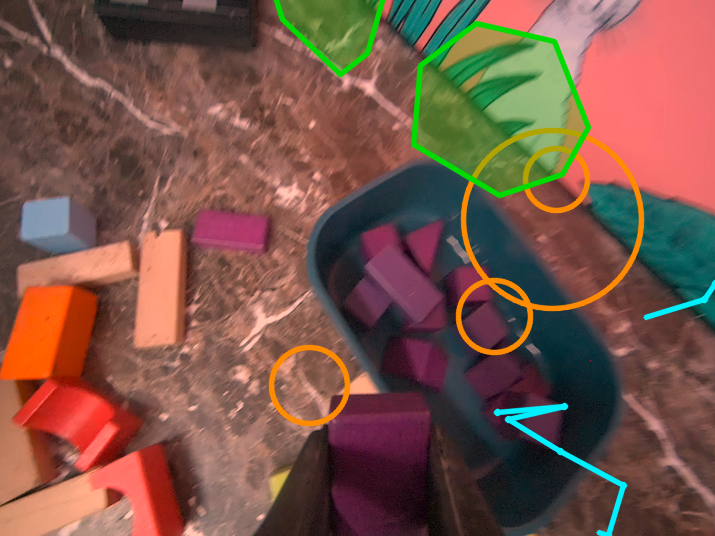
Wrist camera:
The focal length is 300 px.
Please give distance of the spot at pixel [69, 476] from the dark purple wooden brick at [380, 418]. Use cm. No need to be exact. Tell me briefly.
Close to 26cm.
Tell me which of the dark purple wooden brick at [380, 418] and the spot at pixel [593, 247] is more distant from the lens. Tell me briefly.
The spot at pixel [593, 247] sits farther back.
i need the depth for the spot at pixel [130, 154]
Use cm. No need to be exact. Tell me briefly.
Approximately 30cm.
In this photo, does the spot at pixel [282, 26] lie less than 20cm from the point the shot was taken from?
No
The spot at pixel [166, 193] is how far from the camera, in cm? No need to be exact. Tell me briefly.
Looks like 29cm.
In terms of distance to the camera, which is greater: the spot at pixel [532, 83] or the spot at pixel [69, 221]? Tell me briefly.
I'd go with the spot at pixel [532, 83].
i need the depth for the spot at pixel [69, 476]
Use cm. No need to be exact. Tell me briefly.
22cm from the camera.
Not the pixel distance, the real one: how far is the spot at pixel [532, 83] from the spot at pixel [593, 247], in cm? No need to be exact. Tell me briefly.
I'd say 19cm.
